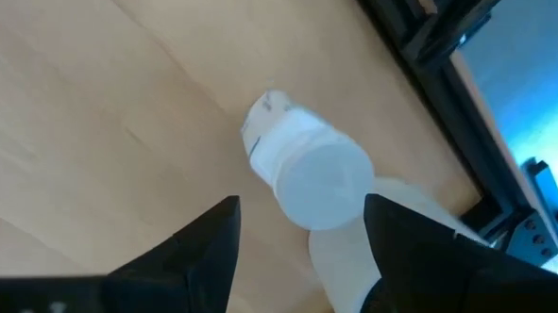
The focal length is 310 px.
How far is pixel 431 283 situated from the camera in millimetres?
65

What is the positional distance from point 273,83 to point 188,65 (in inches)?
1.95

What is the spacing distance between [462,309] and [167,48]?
169mm

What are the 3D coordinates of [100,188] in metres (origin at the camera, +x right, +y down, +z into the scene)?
(-0.109, 0.019, 0.183)

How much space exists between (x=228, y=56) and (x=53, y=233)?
15.5 cm

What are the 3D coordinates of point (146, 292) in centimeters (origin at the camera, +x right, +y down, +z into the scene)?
(-2.1, 2.2, 4.8)

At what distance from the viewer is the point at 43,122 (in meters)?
0.165

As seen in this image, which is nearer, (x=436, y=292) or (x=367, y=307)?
(x=436, y=292)

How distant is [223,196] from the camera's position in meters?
0.200

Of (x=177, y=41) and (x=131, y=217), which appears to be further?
(x=131, y=217)

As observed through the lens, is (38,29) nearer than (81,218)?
Yes

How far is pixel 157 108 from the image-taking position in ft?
0.573

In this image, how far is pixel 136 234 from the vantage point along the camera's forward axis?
0.646 feet

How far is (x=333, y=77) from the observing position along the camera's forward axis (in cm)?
18.9

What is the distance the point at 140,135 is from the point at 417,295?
16.3 cm

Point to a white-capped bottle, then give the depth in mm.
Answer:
(307, 171), 96 mm

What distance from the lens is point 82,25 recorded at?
0.508 feet

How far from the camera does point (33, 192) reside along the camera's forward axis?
0.176 meters
